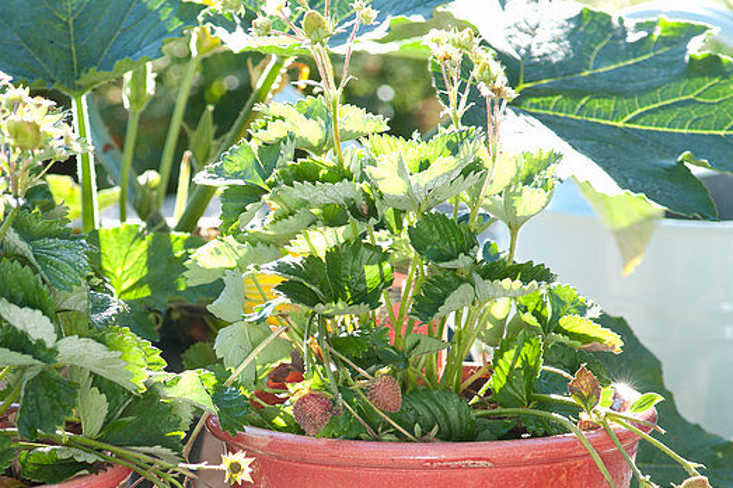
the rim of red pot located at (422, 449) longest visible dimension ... 7.9 inches
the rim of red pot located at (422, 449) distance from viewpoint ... 40.9 inches
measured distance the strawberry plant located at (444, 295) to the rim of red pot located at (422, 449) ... 2.9 inches
